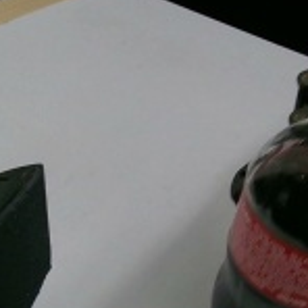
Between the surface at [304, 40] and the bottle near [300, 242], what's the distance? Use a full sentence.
Measured point to point, the surface at [304, 40] and the bottle near [300, 242] are 0.884 metres apart.
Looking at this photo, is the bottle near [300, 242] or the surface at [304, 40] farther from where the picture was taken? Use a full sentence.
Of the bottle near [300, 242] and the surface at [304, 40], the one sitting further away is the surface at [304, 40].
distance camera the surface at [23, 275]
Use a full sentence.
In camera coordinates, the surface at [23, 275] has a depth of 0.089 metres.
